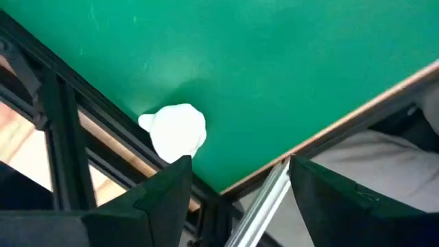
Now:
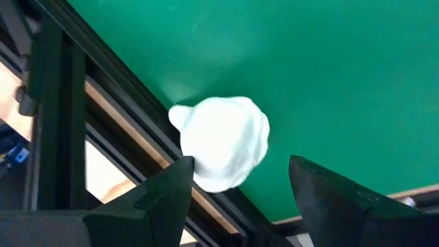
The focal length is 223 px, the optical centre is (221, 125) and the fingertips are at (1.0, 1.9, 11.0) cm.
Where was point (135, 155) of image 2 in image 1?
[115, 159]
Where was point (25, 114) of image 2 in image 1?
[41, 129]
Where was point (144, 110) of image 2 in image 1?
[120, 123]
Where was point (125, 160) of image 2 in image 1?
[107, 165]
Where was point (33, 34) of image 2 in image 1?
[39, 80]
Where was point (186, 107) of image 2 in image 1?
[150, 114]
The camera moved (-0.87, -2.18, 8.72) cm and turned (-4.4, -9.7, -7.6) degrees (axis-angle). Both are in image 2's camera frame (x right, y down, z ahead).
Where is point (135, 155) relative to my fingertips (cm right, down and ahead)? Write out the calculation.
Same point in image 1: (115, 159)
Lens distortion: small
Without the rotation = (115, 159) rotated by (4.4, 9.7, 7.6) degrees = (156, 129)
Disparity in y = 129 - 155 = -26 px
Pixels from centre = 129 - 125 = 4 px
Depth = (focal length · move down - pixels from centre · move ahead) / disparity = (223 · (-2.18) - 4 · 8.72) / (-26) = (-486.14 - 34.88) / (-26) = -521.02 / (-26) = 20.0 cm
Right of the camera = (x - centre x) · depth / focal length = (135 - 221) · 20.0 / 223 = -7.7 cm
Down from the camera = (y - centre y) · depth / focal length = (155 - 125) · 20.0 / 223 = 2.7 cm
From the fingertips = (right, down, depth) - fingertips = (-7.7, 2.7, 20.0) - (1.0, 1.9, 11.0) = (-8.7, 0.8, 9.0) cm
Between the fingers? no
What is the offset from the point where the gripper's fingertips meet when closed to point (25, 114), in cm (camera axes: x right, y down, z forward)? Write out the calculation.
Same point in image 1: (41, 129)
Lens distortion: small
Without the rotation = (41, 129) rotated by (4.4, 9.7, 7.6) degrees = (97, 93)
Disparity in x = 97 - 25 = 72 px
Pixels from centre = 97 - 221 = -124 px
Depth = (focal length · move right - pixels from centre · move ahead) / disparity = (223 · (-0.87) - (-124) · 8.72) / 72 = (-194.01 - (-1081.28)) / 72 = 887.27 / 72 = 12.3 cm
Right of the camera ≈ -11.0 cm
Down from the camera ≈ -0.6 cm
From the fingertips = (right, down, depth) - fingertips = (-11.0, -0.6, 12.3) - (1.0, 1.9, 11.0) = (-12.0, -2.5, 1.3) cm
Between the fingers? no
